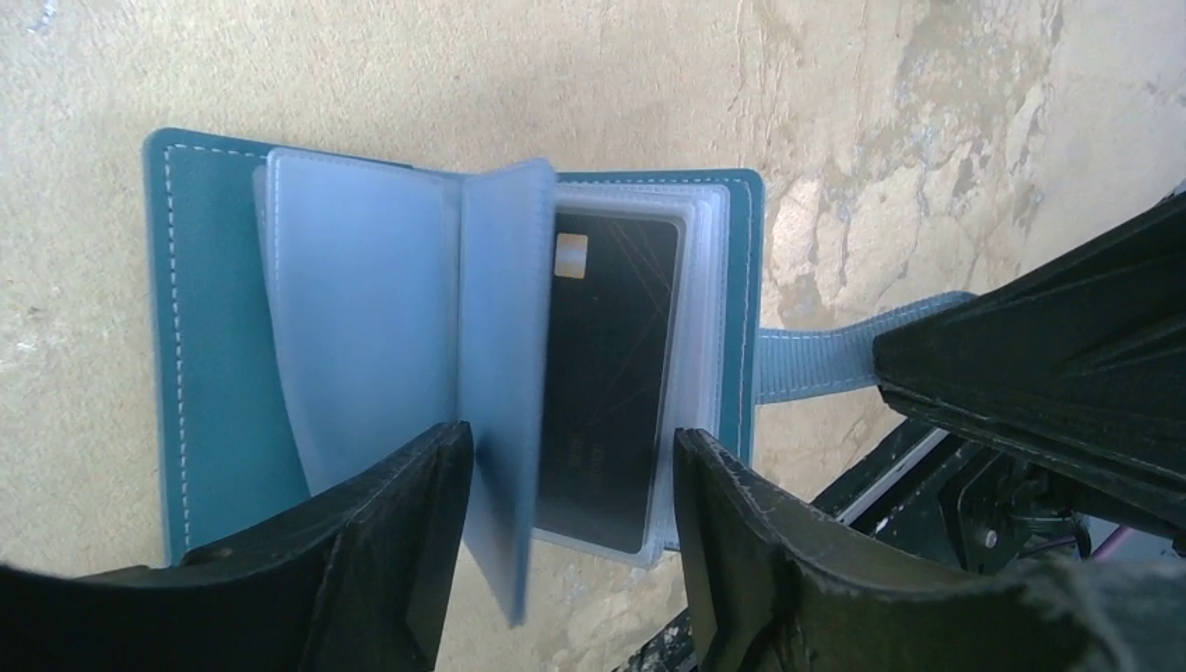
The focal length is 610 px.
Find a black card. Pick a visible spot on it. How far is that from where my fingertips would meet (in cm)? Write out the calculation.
Where the fingertips would meet: pixel (570, 439), depth ≈ 14.8 cm
Black card: pixel (616, 251), depth ≈ 14.9 cm
Ahead = object depth - fingertip depth = 14.9 - 14.8 = 0.1 cm
Right of the fingertips ≈ 1.1 cm
Down from the fingertips ≈ -4.6 cm
Distance = √(ahead² + right² + down²) = √(0.1² + 1.1² + (-4.6)²) = 4.7 cm
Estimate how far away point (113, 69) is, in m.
0.131
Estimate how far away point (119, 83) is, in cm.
13.1
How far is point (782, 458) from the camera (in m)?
0.255
